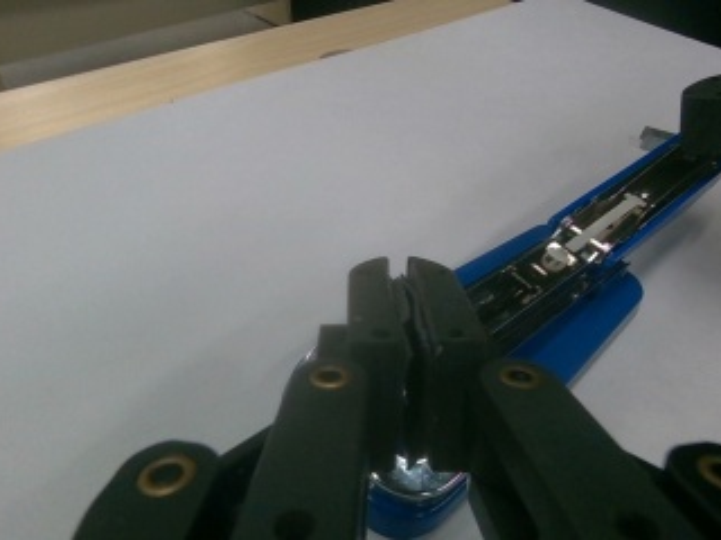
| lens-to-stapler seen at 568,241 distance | 163 millimeters |
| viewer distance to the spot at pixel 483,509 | 73 millimeters |
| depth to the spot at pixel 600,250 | 162 millimeters |
